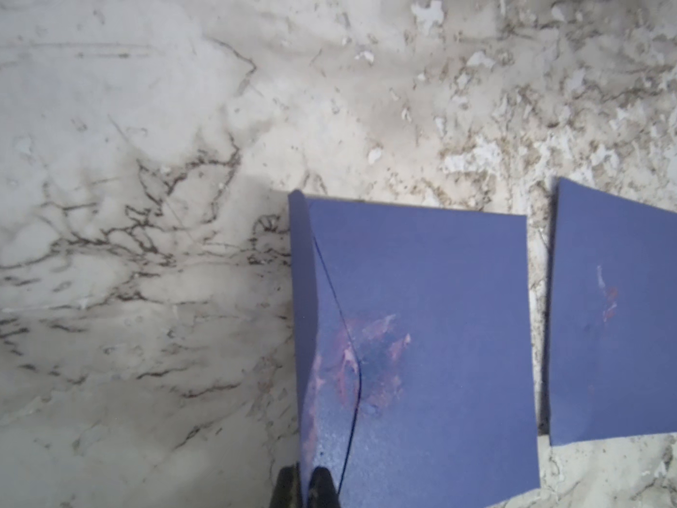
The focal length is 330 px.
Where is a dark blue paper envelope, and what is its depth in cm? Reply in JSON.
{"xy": [623, 245], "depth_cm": 15.8}
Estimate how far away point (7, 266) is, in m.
0.088
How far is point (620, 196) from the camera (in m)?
0.159
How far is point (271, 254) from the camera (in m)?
0.109
